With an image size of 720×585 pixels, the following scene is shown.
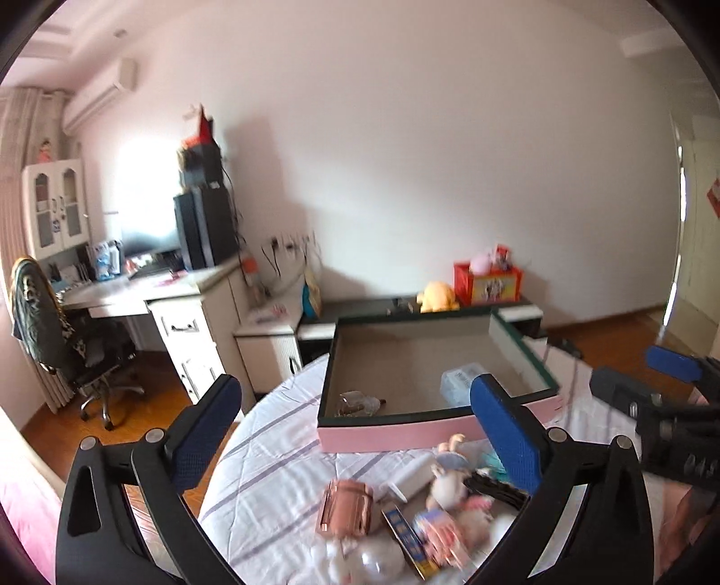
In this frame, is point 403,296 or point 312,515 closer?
point 312,515

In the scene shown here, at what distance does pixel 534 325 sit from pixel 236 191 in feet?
5.547

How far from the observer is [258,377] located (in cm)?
128.0

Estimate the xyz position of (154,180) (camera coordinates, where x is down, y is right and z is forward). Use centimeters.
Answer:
(-72.0, -124.3, 128.6)

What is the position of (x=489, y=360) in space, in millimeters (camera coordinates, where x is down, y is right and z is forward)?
(104, 218, 399)

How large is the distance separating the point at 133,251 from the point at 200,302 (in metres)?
0.851

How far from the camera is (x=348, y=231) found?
55.24 inches

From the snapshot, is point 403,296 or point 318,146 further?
point 403,296

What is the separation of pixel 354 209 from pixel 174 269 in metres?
0.978

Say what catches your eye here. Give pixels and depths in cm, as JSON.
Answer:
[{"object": "white striped cover", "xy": [279, 455], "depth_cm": 27.6}, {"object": "desk", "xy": [180, 297], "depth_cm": 95.8}, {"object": "shallow pink-sided box", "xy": [396, 434], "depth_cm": 26.5}, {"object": "rose-gold cup", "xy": [347, 504], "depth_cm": 18.7}, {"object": "white tissue pack", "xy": [459, 383], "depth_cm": 32.0}, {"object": "doll", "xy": [450, 477], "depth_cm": 20.2}]

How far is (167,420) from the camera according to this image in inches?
46.10

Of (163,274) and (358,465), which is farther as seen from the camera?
(163,274)

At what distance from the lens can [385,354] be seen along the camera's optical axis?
17.83 inches

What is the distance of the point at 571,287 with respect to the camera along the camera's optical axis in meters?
1.476

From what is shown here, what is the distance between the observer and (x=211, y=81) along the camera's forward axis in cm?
108.7

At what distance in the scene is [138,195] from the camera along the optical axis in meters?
1.316

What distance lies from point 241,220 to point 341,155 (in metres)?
0.631

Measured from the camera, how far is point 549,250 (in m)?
1.399
